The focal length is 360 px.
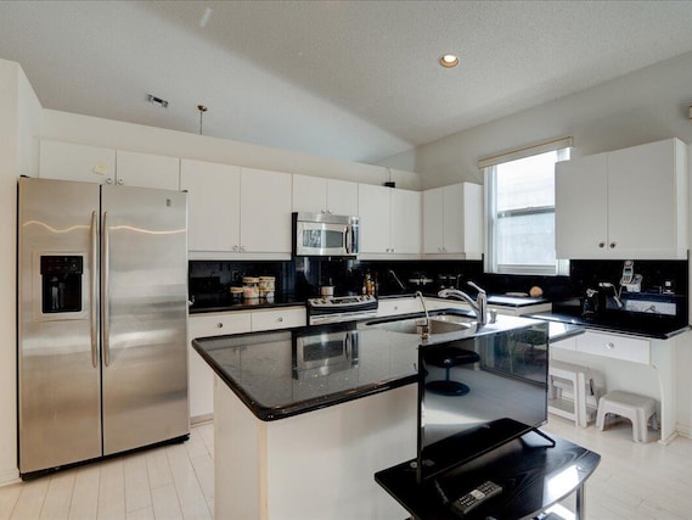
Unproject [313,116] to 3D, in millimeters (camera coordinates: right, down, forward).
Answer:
(-348, -1525, 3828)

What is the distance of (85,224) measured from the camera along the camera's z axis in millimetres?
2217

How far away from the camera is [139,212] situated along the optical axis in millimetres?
2377

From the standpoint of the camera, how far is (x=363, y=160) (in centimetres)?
545

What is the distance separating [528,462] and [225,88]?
3484mm

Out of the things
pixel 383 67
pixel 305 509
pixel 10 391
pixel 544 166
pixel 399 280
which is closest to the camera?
pixel 305 509

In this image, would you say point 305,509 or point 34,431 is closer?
point 305,509

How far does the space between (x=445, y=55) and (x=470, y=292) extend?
2.54m

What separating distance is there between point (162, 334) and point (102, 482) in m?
0.88

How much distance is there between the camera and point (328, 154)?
5.17m

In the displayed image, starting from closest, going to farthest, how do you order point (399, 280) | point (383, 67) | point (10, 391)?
point (10, 391), point (383, 67), point (399, 280)

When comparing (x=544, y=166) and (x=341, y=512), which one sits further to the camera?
(x=544, y=166)

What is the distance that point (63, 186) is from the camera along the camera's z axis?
217cm

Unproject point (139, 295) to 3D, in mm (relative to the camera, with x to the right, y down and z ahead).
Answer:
(-1350, 231, 2361)

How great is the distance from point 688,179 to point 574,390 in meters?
1.75

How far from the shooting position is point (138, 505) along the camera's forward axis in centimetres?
191

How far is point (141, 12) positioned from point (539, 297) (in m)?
3.89

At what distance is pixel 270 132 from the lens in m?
4.26

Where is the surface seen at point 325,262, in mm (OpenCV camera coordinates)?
(-236, 28, 4119)

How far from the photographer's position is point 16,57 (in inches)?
108

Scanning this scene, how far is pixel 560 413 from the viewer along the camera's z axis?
2.90m

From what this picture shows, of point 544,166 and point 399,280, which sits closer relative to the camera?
point 544,166

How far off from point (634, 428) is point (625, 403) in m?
0.16
